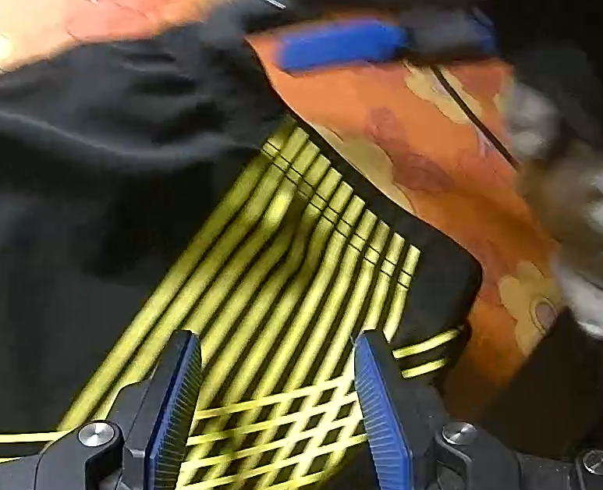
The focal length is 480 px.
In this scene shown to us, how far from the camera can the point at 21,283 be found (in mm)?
128

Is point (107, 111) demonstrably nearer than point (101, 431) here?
No

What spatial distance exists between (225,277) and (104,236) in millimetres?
42

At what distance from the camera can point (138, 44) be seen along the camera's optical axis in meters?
0.17

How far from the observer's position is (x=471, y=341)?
0.20 meters

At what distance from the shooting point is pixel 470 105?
32.2 cm

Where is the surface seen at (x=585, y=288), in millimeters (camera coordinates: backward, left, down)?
(-155, -106, 17)

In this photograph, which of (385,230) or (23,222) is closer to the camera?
(23,222)

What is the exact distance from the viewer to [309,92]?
25.0 centimetres

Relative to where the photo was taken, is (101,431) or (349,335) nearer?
(101,431)

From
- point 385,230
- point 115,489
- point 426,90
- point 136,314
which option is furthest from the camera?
point 426,90

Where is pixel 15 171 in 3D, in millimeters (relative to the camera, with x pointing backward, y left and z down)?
(-137, 94, -23)

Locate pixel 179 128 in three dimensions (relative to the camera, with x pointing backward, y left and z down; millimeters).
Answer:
(-160, 43, -41)

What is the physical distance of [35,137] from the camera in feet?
0.45

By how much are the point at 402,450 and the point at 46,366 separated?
104 mm

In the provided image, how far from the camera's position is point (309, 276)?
165 mm

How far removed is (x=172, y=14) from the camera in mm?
248

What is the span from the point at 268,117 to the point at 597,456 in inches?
5.96

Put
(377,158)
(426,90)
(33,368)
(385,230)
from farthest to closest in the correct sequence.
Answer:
1. (426,90)
2. (377,158)
3. (385,230)
4. (33,368)

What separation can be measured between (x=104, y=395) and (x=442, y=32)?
18.8 cm

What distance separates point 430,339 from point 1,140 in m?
0.16

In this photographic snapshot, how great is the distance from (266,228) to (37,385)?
3.60 inches

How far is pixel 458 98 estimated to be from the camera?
0.32 m
